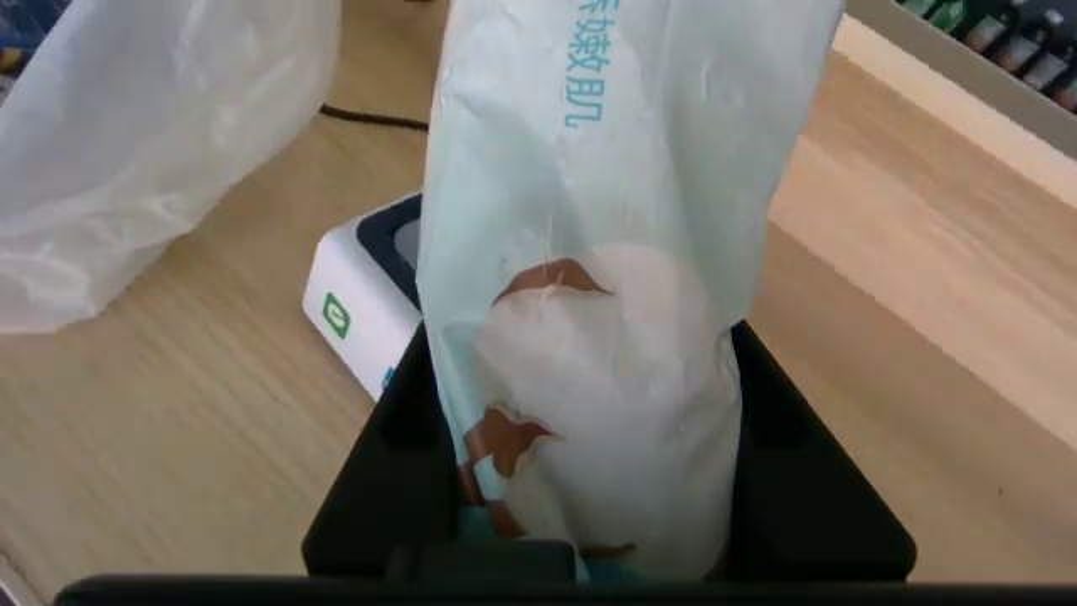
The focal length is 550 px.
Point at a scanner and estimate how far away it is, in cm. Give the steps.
Position in the image: (364, 288)
Endpoints: (361, 217), (361, 384)
Apparent size = 384 - 217 = 167 px
True size: about 7.8 cm
Depth = focal length * true size / apparent size = 550 * 7.8 / 167 = 25.7 cm
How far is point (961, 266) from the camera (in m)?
0.433
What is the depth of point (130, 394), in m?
0.232
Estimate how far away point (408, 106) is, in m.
0.430
